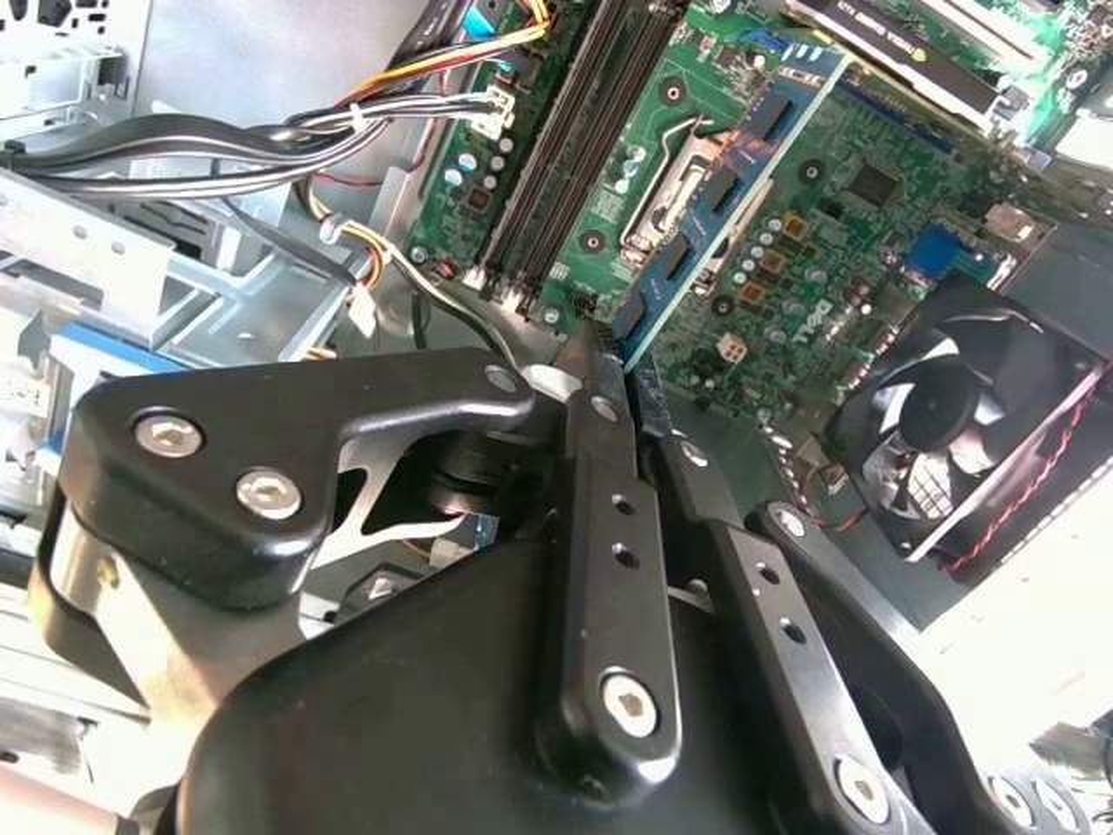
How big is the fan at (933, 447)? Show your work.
True span ≈ 9.4 cm
Endpoints: (878, 519), (1034, 319)
Span in pixels = √((1034 - 878)² + (519 - 319)²) = 254 px
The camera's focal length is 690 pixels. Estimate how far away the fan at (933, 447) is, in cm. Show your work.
Distance = focal length × true span / span in pixels = 690 × 9.4 / 254 = 25.5 cm
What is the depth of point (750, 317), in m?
0.355
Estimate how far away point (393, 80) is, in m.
0.250
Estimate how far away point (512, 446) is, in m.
0.116
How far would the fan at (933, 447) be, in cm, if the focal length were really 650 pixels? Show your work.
Distance = focal length × true span / span in pixels = 650 × 9.4 / 254 = 24.1 cm
